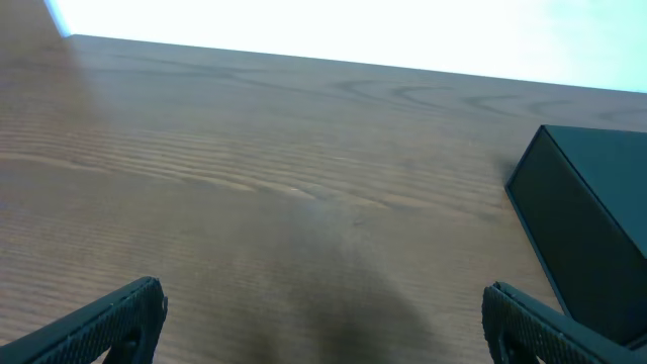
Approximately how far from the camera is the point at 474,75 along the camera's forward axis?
0.562 m

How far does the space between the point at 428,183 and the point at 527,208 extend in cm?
9.5

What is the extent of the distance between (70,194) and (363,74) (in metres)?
0.429

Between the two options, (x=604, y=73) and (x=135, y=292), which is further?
(x=604, y=73)

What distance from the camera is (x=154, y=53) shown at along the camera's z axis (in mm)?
564

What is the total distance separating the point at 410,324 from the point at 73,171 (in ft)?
1.169

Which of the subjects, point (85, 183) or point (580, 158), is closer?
point (580, 158)

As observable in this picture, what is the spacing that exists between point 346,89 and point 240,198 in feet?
0.867

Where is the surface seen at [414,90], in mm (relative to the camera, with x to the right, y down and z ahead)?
(139, -143, 508)

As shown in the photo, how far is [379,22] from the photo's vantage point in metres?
0.535

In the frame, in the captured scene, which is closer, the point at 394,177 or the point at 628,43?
the point at 394,177

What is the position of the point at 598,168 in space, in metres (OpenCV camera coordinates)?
(0.211, -0.011, 0.251)

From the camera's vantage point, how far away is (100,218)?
29.2cm

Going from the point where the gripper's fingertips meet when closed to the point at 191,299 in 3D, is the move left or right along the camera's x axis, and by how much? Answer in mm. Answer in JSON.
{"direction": "left", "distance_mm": 98}

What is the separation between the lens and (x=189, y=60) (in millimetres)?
551

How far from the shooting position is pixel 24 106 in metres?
0.421

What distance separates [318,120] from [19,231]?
1.050 feet

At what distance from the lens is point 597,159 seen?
0.259 metres

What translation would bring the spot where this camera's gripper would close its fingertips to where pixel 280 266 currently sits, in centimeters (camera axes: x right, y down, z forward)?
(-3.6, 3.5, 17.2)

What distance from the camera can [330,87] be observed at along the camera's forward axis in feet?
1.649

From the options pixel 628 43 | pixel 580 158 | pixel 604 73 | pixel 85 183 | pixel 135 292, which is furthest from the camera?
pixel 604 73

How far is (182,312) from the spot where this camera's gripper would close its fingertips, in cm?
18.2

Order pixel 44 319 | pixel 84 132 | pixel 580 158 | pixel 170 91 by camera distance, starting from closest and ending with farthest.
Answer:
pixel 44 319 < pixel 580 158 < pixel 84 132 < pixel 170 91

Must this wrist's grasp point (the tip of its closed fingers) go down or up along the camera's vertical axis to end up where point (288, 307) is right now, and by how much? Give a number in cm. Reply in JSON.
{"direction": "down", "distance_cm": 5.9}

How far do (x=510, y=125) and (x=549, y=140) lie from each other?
0.178m

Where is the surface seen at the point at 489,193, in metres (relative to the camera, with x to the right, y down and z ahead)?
(0.173, 0.012, 0.345)

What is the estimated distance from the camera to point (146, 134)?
388 mm
